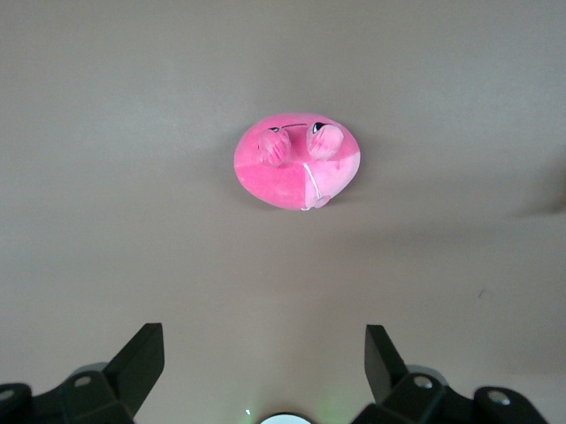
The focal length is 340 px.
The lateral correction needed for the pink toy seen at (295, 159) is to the right.
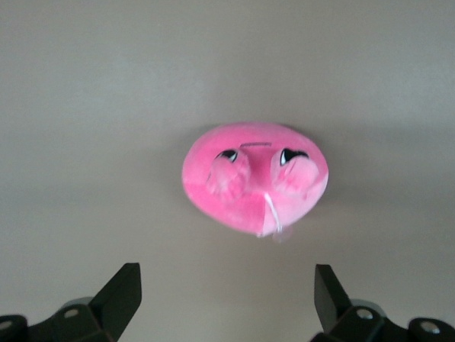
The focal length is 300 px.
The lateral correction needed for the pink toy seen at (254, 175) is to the right.
